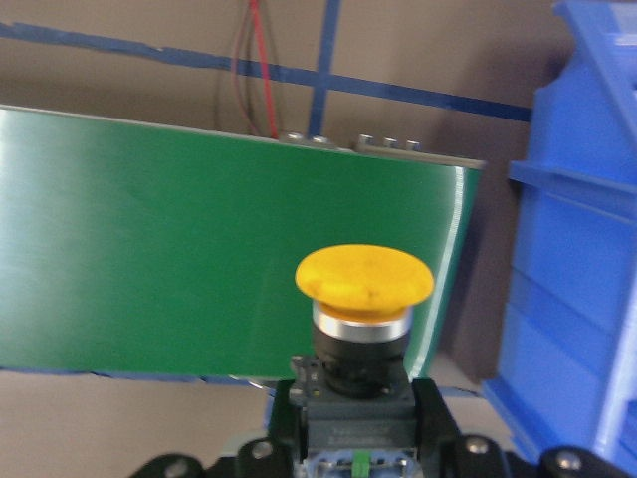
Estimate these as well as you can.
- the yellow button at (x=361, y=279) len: 1.7 in
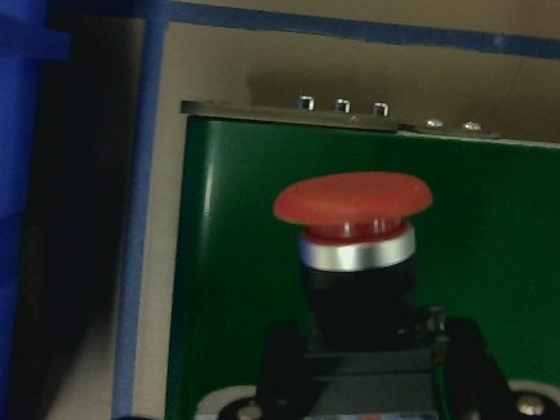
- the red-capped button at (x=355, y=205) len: 1.6 in
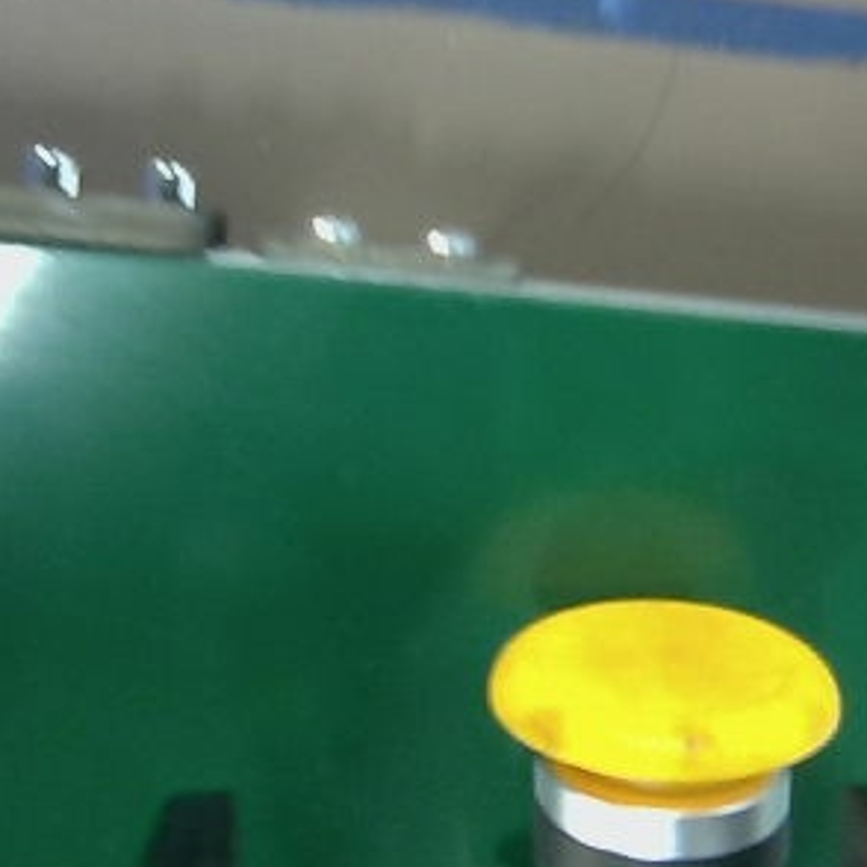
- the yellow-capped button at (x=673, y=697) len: 1.6 in
